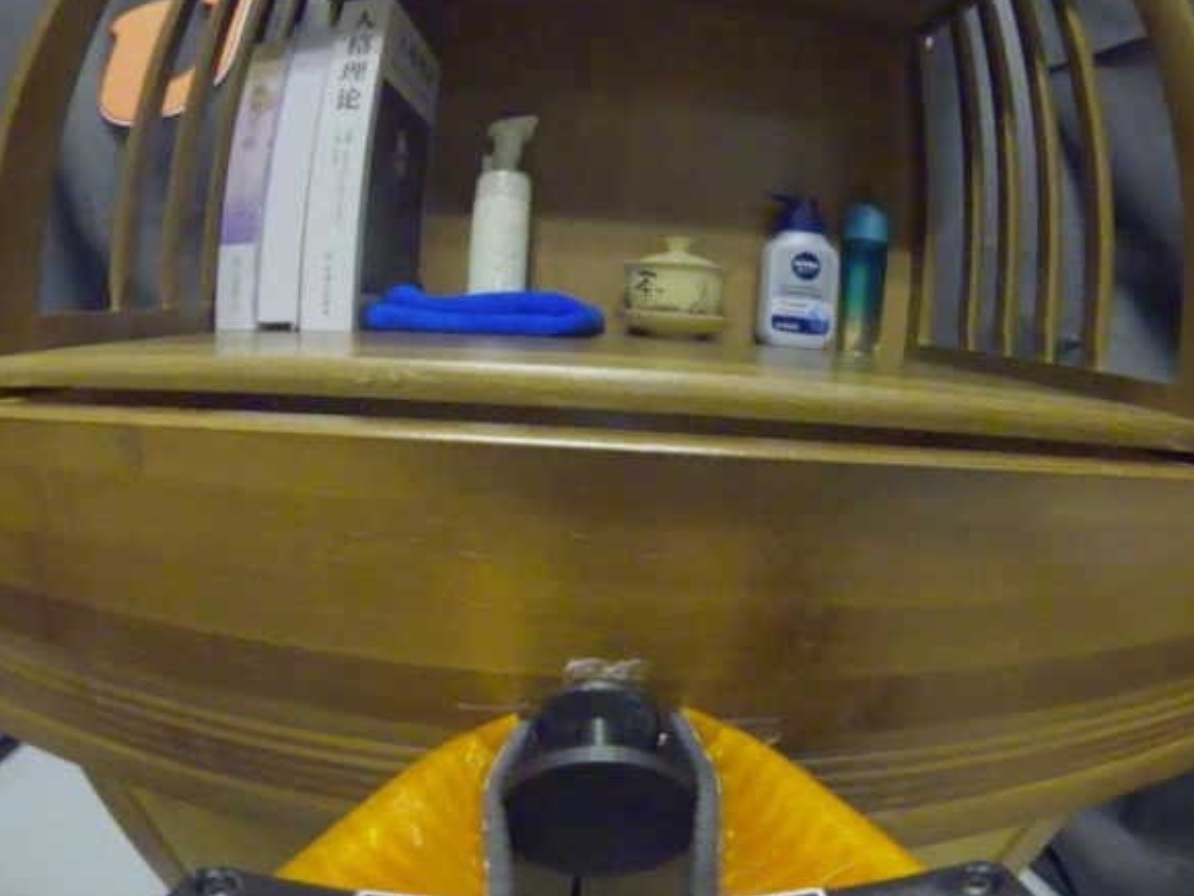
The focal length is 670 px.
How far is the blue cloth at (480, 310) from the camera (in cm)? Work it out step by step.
Actual size ≈ 14.8 cm
Edge pixels: (371, 306), (604, 315)
Size in pixels = √((604 - 371)² + (315 - 306)²) = 233 px
Distance = focal length · actual size / size in pixels = 670 · 14.8 / 233 = 42.6 cm
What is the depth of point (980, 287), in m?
0.421
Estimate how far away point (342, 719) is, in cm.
15.1
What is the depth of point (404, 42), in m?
0.368
